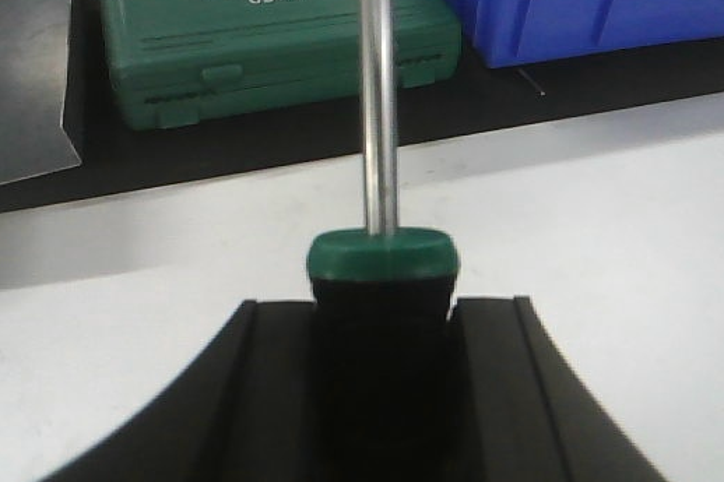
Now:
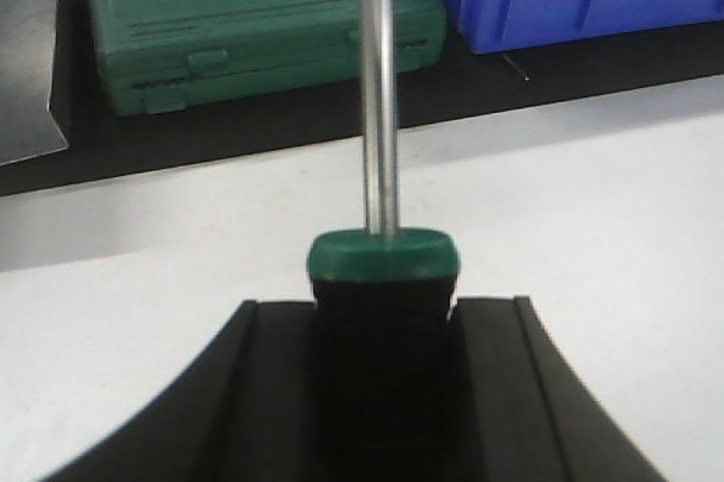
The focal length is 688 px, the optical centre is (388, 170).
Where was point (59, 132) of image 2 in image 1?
[71, 147]
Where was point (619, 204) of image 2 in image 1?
[638, 222]
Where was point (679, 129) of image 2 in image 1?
[698, 145]
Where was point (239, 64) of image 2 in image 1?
[253, 79]
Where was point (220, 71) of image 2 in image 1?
[233, 86]
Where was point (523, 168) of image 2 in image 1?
[539, 184]
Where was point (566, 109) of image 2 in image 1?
[582, 124]
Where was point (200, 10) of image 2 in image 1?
[214, 24]
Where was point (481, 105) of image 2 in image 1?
[496, 120]
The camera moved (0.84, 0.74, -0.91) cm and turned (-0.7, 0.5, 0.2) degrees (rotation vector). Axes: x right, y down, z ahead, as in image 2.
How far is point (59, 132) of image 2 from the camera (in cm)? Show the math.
In image 1: (71, 147)
Lens distortion: small
With the camera's turn undone = (71, 147) rotated by (0.7, -0.5, -0.2) degrees = (63, 140)
Disparity in y = 140 − 132 = 8 px, too small to triangulate
Depth ≈ 53.4 cm
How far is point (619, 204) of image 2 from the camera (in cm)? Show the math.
In image 1: (638, 222)
Lens distortion: small
With the camera's turn undone = (638, 222) rotated by (0.7, -0.5, -0.2) degrees = (631, 213)
Disparity in x = 631 − 619 = 12 px
Pixels from centre = 631 − 388 = 243 px
Depth = (focal length × move right − pixels from centre × move ahead) ÷ disparity = (688 × 0.84 − 243 × (-0.91)) ÷ 12 = (577.92 − (-221.13)) ÷ 12 = 799.05 ÷ 12 = 66.6 cm
